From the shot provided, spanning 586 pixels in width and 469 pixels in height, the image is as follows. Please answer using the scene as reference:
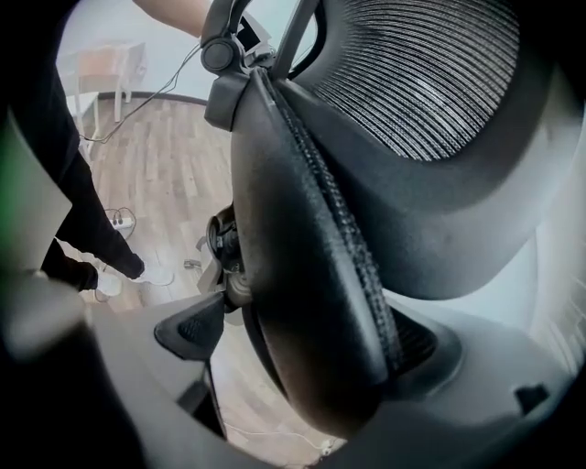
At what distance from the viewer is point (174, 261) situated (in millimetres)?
662

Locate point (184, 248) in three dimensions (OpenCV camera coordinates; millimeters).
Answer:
(-691, 101, 732)

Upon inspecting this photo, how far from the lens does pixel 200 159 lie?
41.44 inches

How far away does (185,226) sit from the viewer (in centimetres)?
78.3

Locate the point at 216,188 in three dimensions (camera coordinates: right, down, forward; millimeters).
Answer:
(-670, -382, 1067)

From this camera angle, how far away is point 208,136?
48.27 inches

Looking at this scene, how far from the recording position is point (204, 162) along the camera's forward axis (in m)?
1.075

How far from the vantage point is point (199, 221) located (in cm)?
86.6

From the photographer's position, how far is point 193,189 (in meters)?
0.919

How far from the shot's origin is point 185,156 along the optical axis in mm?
959

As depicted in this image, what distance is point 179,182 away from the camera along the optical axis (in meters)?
0.848

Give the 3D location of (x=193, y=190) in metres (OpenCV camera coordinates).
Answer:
(-0.789, -0.333, 0.916)
